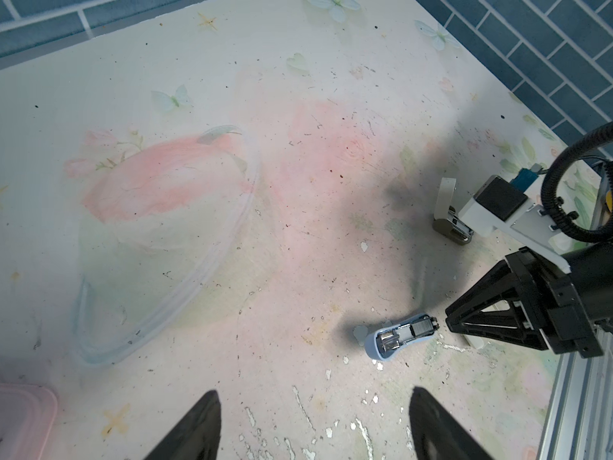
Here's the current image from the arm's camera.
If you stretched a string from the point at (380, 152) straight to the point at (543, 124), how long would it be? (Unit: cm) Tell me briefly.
That's roughly 44.3 cm.

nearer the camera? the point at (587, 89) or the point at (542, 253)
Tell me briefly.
The point at (542, 253) is in front.

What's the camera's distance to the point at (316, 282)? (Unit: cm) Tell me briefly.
29.0 cm.

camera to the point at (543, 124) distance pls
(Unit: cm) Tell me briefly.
Approximately 55.7 cm.

